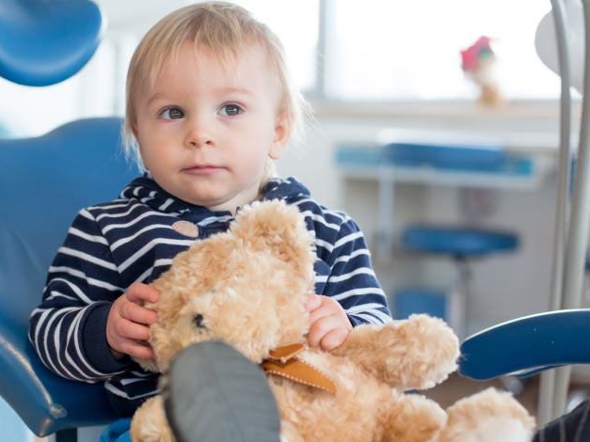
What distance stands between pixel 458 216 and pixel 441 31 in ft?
2.82

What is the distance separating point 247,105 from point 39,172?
15.4 inches

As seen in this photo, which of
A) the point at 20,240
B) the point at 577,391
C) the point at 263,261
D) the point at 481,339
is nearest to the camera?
the point at 263,261

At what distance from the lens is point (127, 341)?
2.76ft

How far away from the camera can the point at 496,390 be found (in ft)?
2.21

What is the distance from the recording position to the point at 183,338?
70 cm

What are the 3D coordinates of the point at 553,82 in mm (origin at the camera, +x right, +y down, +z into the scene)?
(1093, -586, 3675)

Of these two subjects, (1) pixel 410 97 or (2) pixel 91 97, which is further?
(1) pixel 410 97

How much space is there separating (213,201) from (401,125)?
3102 millimetres

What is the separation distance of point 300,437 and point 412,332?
130mm

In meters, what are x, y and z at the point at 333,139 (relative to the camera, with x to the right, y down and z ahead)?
(0.17, -0.35, 3.71)

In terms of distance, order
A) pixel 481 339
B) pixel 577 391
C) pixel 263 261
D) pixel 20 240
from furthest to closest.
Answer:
pixel 577 391
pixel 20 240
pixel 481 339
pixel 263 261

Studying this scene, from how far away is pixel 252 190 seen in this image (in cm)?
105

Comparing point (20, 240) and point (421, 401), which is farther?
point (20, 240)

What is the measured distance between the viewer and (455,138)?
3479 mm

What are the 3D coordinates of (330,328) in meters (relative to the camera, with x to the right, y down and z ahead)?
(0.03, 0.10, 0.79)

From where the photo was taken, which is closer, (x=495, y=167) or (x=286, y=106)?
(x=286, y=106)

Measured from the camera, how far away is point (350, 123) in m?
4.20

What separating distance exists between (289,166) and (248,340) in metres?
3.25

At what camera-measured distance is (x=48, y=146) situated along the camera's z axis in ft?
4.07

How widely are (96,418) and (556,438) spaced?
529 millimetres

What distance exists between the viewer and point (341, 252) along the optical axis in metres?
1.02

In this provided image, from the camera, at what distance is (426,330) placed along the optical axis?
2.38 feet
